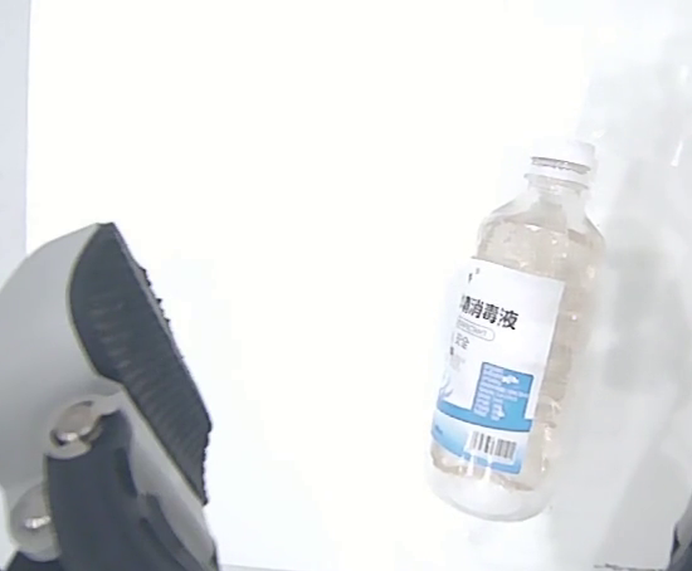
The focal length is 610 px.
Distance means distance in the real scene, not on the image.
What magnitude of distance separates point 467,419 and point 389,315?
9.1cm

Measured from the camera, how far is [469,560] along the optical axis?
34.6 centimetres

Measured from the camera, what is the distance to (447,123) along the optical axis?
1.077 feet

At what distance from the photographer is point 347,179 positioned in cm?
34.5

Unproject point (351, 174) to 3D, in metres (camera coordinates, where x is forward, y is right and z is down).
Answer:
(0.344, 0.003, -0.064)

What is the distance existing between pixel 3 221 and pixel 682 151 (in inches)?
43.72

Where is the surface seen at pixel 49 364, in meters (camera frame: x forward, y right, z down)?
(0.096, -0.044, 0.011)

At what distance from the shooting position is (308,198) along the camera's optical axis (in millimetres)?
351

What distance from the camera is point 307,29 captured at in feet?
1.126

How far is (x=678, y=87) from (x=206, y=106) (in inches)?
10.55

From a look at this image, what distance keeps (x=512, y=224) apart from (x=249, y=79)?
0.597ft

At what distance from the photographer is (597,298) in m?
0.317

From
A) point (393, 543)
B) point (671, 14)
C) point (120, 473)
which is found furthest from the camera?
point (393, 543)

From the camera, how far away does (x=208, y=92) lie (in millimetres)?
361

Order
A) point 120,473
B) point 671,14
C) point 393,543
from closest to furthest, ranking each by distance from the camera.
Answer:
1. point 120,473
2. point 671,14
3. point 393,543

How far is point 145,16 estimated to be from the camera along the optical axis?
1.201 ft

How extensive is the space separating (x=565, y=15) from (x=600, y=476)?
10.09 inches

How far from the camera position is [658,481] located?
1.034ft

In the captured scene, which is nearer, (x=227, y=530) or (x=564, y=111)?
(x=564, y=111)

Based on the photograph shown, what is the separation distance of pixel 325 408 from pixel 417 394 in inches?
2.15

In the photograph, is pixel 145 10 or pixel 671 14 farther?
pixel 145 10

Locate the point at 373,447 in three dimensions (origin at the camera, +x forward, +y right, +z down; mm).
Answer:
(355, 16, 93)
